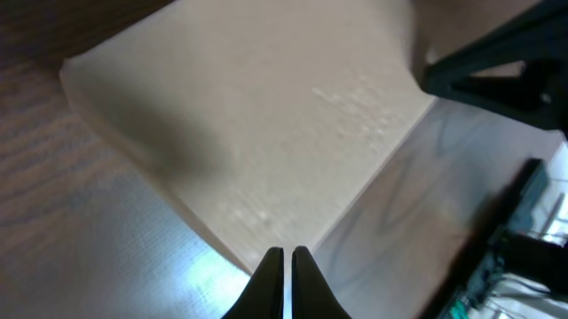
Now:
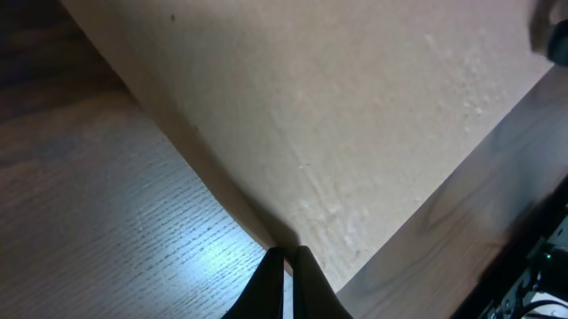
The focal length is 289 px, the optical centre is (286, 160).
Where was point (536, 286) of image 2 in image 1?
[500, 268]
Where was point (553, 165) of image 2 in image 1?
[503, 160]
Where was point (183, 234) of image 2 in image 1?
[175, 249]
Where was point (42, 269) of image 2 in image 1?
[75, 283]
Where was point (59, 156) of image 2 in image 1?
[82, 201]
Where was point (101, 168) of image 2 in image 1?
[112, 207]
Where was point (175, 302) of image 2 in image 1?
[174, 303]
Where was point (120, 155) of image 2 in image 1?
[124, 196]
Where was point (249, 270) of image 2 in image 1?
[231, 274]
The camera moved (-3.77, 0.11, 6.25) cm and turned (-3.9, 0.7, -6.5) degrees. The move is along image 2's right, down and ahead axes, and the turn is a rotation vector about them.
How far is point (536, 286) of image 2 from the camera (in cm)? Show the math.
In image 1: (500, 268)
Lens distortion: small
With the camera's turn undone = (500, 268) rotated by (3.9, -0.7, 6.5) degrees = (477, 268)
Disparity in x = 477 - 536 = -59 px
Pixels from centre = 477 - 286 = 191 px
Depth = (focal length × move right - pixels from centre × move ahead) / disparity = (289 × (-3.77) - 191 × 6.25) / (-59) = (-1089.53 - 1193.75) / (-59) = -2283.28 / (-59) = 38.7 cm
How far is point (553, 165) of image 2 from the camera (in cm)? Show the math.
In image 1: (503, 160)
Lens distortion: small
With the camera's turn undone = (503, 160) rotated by (3.9, -0.7, 6.5) degrees = (497, 165)
Disparity in x = 497 - 553 = -56 px
Pixels from centre = 497 - 286 = 211 px
Depth = (focal length × move right - pixels from centre × move ahead) / disparity = (289 × (-3.77) - 211 × 6.25) / (-56) = (-1089.53 - 1318.75) / (-56) = -2408.28 / (-56) = 43.0 cm
